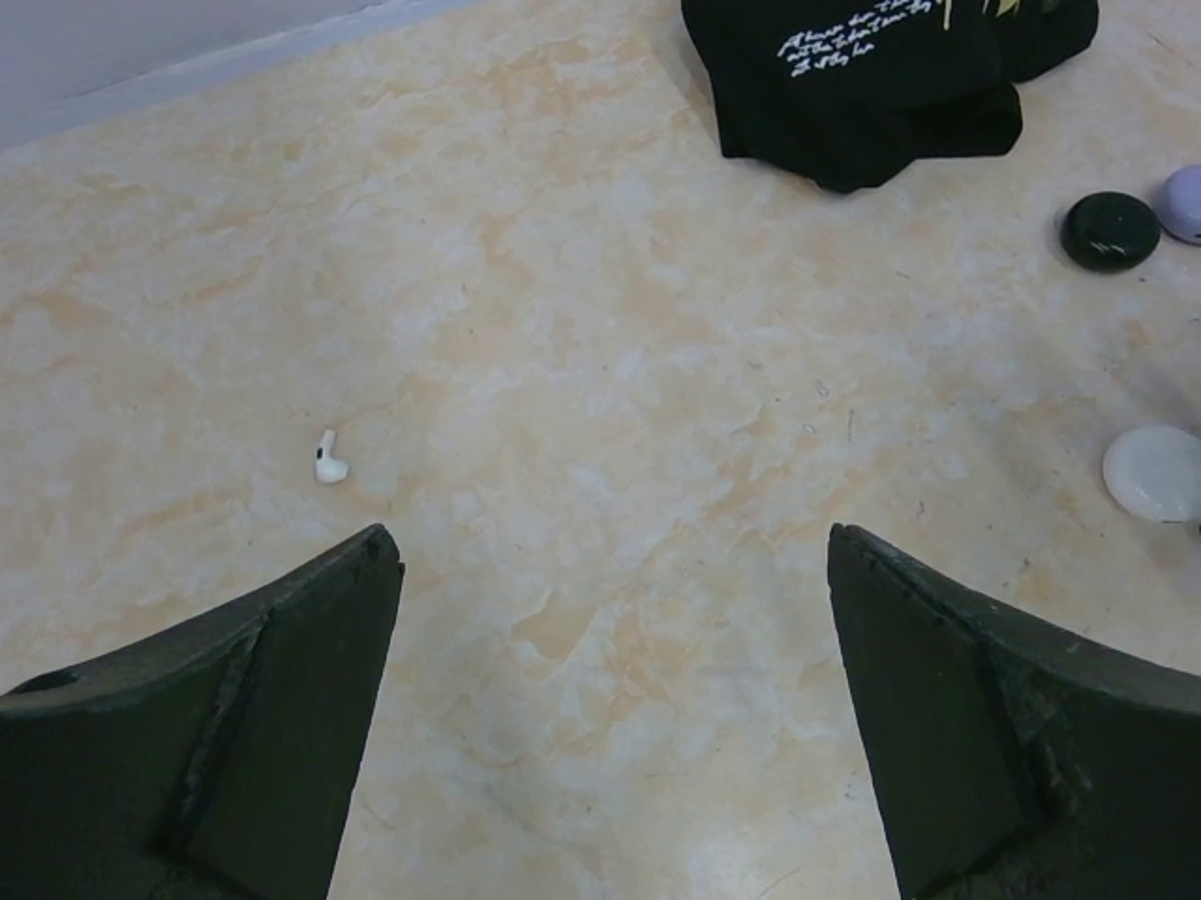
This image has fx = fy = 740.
### Does the black round puck near [1111, 229] measure less than 0.8in from side to side? True or false?
False

### In this picture, how far from the camera is the soft cloth near [839, 92]?
16.0in

### Find the distance between the black round puck near [1111, 229] and the camera.
15.8in

